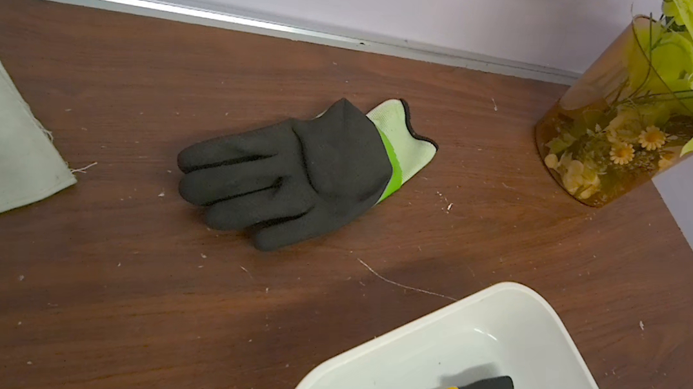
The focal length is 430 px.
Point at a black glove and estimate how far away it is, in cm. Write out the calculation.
Pixel: (291, 178)
Edges: (292, 119), (326, 232)
Apparent size = √((326 − 292)² + (232 − 119)²) = 118 px
True size ≈ 10.1 cm
Distance from the camera = focal length × true size / apparent size = 430 × 10.1 / 118 = 36.8 cm
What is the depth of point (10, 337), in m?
0.24
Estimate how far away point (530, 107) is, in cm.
61.7
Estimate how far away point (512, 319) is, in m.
0.37
